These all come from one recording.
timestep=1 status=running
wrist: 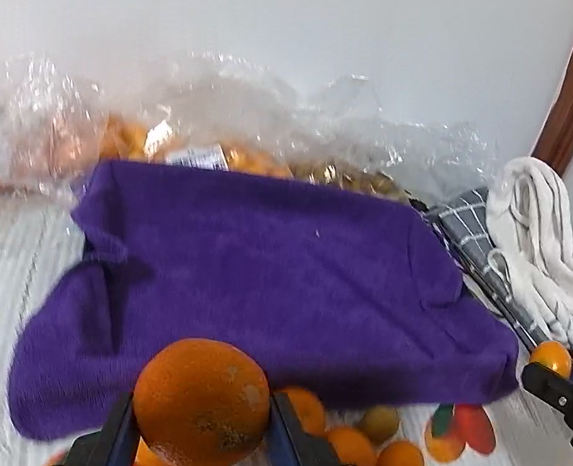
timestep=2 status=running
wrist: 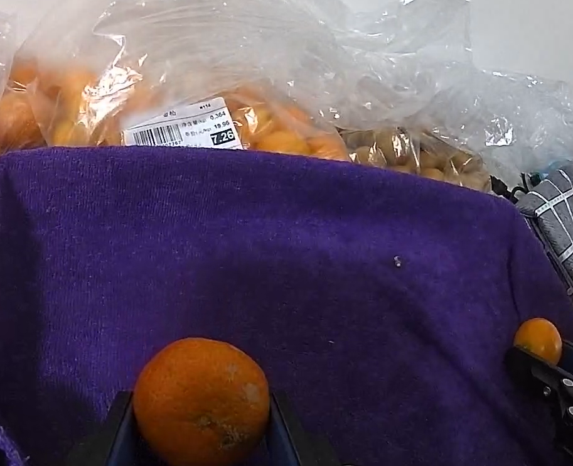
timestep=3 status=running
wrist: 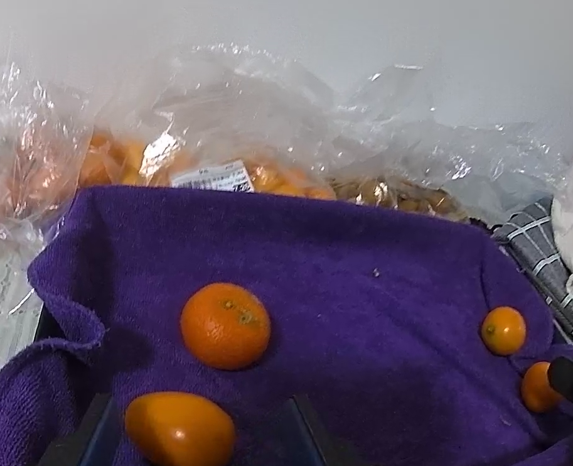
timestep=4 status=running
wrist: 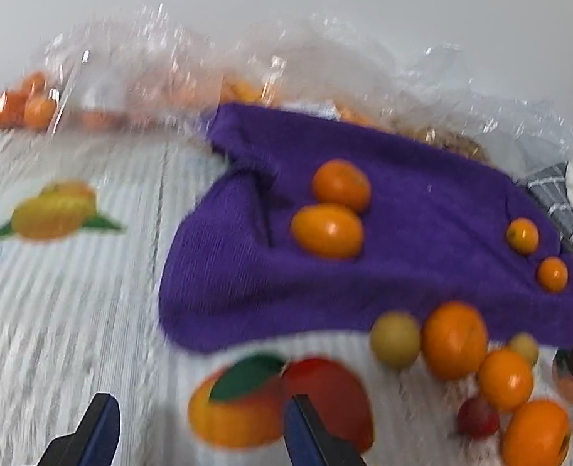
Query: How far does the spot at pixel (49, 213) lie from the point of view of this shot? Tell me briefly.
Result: Around 0.208 meters.
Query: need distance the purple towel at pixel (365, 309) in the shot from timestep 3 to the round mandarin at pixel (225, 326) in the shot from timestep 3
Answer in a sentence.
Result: The distance is about 0.109 meters.
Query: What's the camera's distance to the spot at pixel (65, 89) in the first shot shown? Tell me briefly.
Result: 0.306 meters.
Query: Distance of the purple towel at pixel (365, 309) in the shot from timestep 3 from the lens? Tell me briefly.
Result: Around 0.236 meters.
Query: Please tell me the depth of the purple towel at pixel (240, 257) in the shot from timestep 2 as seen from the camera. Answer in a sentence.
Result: I'd say 0.172 meters.
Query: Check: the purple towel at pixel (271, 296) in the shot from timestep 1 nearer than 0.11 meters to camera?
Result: No.
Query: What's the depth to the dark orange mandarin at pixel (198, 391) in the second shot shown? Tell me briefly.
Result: Depth: 0.093 meters.
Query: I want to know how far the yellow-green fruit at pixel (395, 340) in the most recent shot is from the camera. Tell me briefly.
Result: Approximately 0.170 meters.
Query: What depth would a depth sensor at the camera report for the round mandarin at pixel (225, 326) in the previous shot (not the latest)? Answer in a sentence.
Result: It's roughly 0.158 meters from the lens.
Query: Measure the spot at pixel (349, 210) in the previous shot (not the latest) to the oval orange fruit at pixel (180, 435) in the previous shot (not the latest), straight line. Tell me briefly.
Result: Around 0.203 meters, point to point.
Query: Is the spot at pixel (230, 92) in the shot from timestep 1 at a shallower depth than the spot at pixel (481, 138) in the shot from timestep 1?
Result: Yes.
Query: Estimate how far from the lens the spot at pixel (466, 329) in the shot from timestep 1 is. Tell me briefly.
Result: Around 0.321 meters.
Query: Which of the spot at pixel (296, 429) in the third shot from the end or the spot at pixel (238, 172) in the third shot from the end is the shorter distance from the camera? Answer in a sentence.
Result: That's the spot at pixel (296, 429) in the third shot from the end.
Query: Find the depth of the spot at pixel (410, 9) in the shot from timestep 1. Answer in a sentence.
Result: The spot at pixel (410, 9) in the shot from timestep 1 sits about 0.433 meters away.
